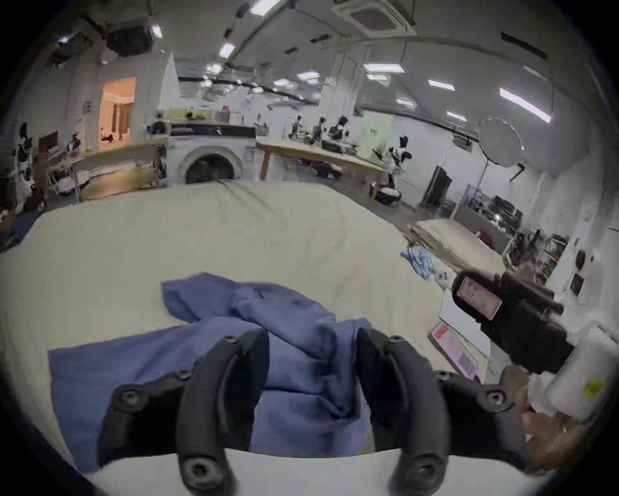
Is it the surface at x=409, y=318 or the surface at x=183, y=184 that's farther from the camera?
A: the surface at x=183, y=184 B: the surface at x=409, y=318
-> A
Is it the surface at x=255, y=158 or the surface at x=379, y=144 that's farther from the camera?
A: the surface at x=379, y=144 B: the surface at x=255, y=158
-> A
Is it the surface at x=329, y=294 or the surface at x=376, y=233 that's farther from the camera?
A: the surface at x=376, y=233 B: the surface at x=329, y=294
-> A
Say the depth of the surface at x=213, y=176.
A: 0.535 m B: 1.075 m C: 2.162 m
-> B
